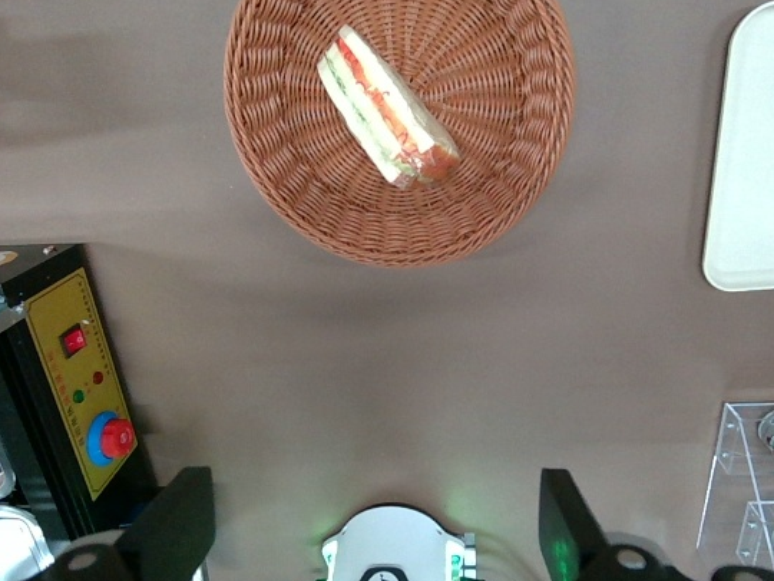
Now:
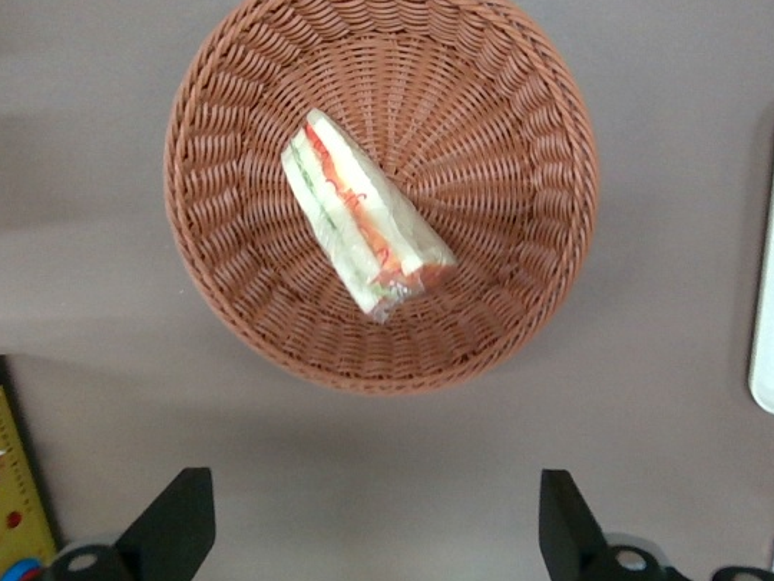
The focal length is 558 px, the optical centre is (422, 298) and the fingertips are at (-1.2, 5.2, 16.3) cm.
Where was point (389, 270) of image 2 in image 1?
[408, 149]
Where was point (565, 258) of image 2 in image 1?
[548, 150]
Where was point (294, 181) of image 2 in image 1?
[329, 85]
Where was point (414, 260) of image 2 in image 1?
[428, 141]
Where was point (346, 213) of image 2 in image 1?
[373, 106]
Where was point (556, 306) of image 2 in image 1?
[540, 191]
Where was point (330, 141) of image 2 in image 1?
[359, 51]
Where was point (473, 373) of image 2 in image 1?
[473, 248]
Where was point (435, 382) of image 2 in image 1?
[442, 255]
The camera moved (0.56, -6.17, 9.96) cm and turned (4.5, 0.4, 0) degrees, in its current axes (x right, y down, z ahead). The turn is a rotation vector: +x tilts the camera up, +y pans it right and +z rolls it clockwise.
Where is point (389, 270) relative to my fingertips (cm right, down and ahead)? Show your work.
Same point in image 1: (408, 149)
Lens distortion: small
Without the rotation = (408, 149) rotated by (-4.5, -0.4, 0) degrees = (404, 195)
Parallax in y = 195 - 270 = -75 px
Pixels from centre = 195 - 298 = -103 px
Depth = (focal length * move down - pixels from centre * move ahead) / parallax = (558 * (-6.17) - (-103) * 9.96) / (-75) = (-3442.86 - (-1025.88)) / (-75) = -2416.98 / (-75) = 32.2 cm
Right of the camera = (x - centre x) * depth / focal length = (389 - 422) * 32.2 / 558 = -1.9 cm
Down from the camera = (y - centre y) * depth / focal length = (270 - 298) * 32.2 / 558 = -1.6 cm
Offset = (right, down, depth) - fingertips = (-1.9, -1.6, 32.2) - (-1.2, 5.2, 16.3) = (-0.7, -6.8, 15.9) cm
Would closing now pinch that exact spot? no
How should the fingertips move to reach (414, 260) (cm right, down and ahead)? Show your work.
Same point in image 1: (428, 141)
Lens distortion: small
Without the rotation = (428, 141) rotated by (-4.5, -0.4, 0) degrees = (424, 187)
Parallax in y = 187 - 260 = -73 px
Pixels from centre = 187 - 298 = -111 px
Depth = (focal length * move down - pixels from centre * move ahead) / parallax = (558 * (-6.17) - (-111) * 9.96) / (-73) = (-3442.86 - (-1105.56)) / (-73) = -2337.3 / (-73) = 32.0 cm
Right of the camera = (x - centre x) * depth / focal length = (414 - 422) * 32.0 / 558 = -0.5 cm
Down from the camera = (y - centre y) * depth / focal length = (260 - 298) * 32.0 / 558 = -2.2 cm
Offset = (right, down, depth) - fingertips = (-0.5, -2.2, 32.0) - (-1.2, 5.2, 16.3) = (0.7, -7.4, 15.7) cm
Would closing now pinch that exact spot? no
